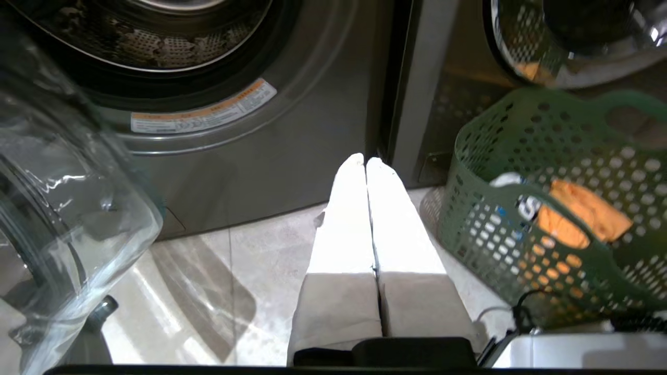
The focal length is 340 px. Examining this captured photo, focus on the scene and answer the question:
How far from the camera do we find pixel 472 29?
1.642ft

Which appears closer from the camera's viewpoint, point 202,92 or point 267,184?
point 202,92

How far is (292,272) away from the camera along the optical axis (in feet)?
2.45

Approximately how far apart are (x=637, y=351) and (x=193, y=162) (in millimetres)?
700

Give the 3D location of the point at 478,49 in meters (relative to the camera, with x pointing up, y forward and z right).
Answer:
(0.225, 0.533, 0.227)

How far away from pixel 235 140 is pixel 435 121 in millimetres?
385

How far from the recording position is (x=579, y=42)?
542mm

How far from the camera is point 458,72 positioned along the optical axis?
1.869 feet

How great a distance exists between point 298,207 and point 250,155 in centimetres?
22.9

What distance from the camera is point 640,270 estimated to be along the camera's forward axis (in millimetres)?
607

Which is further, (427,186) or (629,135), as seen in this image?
(427,186)

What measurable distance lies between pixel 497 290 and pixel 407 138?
0.37 metres

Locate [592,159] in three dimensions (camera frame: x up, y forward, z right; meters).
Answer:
(0.062, 0.635, 0.489)

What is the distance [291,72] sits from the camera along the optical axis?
0.49 meters

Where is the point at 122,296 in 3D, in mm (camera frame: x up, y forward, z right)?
(-224, 716, -456)

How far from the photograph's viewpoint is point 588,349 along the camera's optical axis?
1.393 feet

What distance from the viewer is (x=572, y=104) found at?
0.61 m

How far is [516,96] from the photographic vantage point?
0.62m

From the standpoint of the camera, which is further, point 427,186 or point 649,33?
point 427,186

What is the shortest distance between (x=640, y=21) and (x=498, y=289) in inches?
20.18

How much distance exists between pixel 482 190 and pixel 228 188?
0.47 metres
